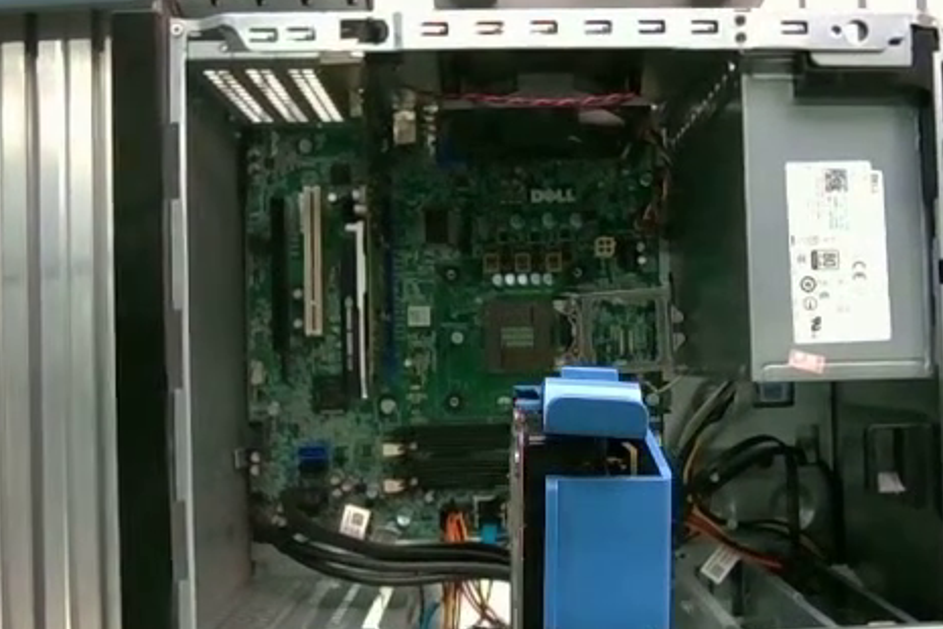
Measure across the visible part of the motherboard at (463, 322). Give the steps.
Physical size ≈ 24.5 cm
Edges: (249, 325), (670, 321)
Size in the image = √((670 − 249)² + (325 − 321)²) = 421 px
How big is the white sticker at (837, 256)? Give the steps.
Physical size ≈ 7.7 cm
Edges: (832, 162), (843, 341)
Size in the image = √((843 − 832)² + (341 − 162)²) = 179 px
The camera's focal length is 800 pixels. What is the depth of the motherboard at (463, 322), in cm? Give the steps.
Depth = focal length × physical size ÷ size in the image = 800 × 24.5 ÷ 421 = 46.6 cm
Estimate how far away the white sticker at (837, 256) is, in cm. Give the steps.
Depth = focal length × physical size ÷ size in the image = 800 × 7.7 ÷ 179 = 34.4 cm
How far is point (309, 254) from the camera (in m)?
0.457
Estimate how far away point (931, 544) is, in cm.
35.4
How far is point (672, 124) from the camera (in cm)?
46.6
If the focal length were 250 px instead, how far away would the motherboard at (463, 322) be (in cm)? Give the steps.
Depth = focal length × physical size ÷ size in the image = 250 × 24.5 ÷ 421 = 14.5 cm
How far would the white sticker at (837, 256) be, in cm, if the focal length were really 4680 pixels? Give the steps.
Depth = focal length × physical size ÷ size in the image = 4680 × 7.7 ÷ 179 = 201.3 cm
